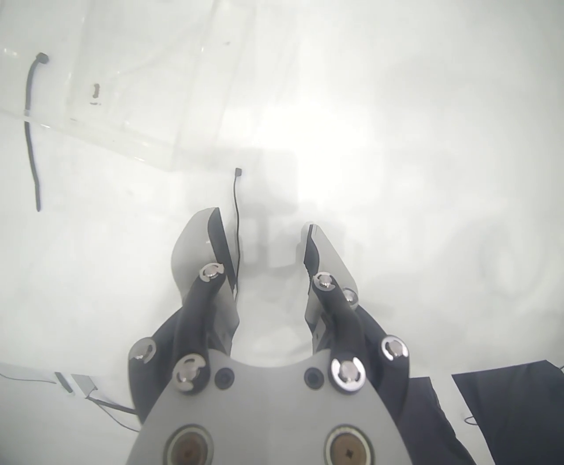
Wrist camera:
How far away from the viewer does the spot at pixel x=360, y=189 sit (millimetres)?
111 mm
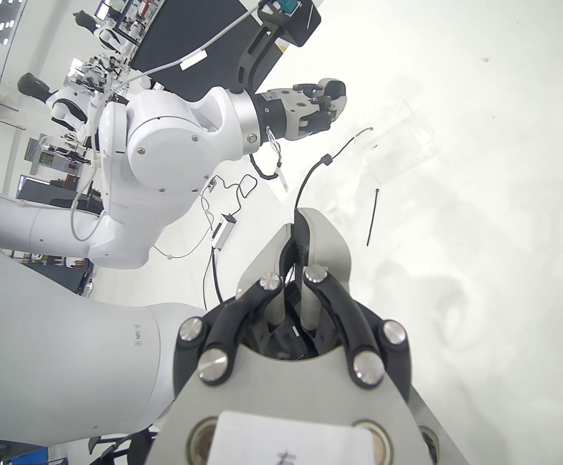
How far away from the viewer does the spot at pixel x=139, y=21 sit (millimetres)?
2439 mm
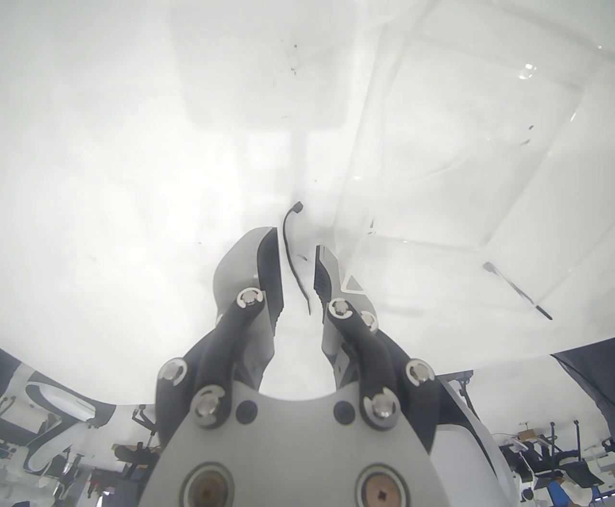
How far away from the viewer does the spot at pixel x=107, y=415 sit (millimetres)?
1748 mm
